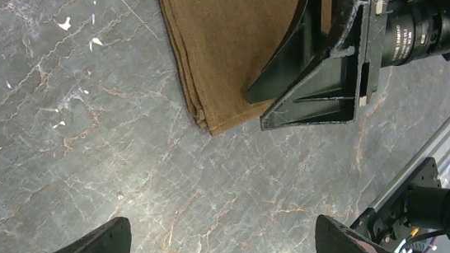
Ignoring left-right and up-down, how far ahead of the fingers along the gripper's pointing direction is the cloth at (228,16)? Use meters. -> roughly 0.271 meters
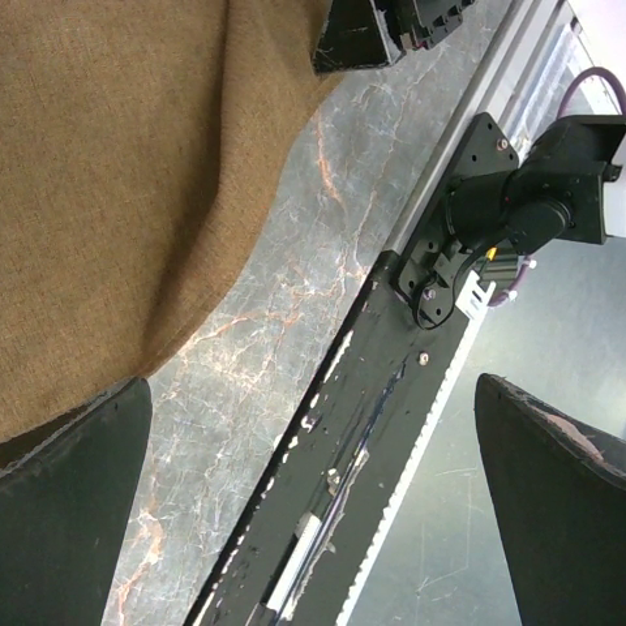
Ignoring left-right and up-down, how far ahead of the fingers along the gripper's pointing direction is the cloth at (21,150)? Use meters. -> roughly 0.176 meters
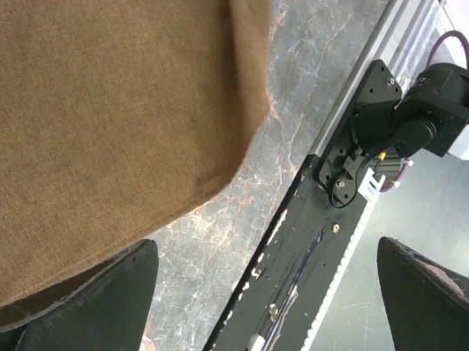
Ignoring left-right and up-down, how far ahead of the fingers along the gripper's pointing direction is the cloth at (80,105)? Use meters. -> roughly 0.166 meters
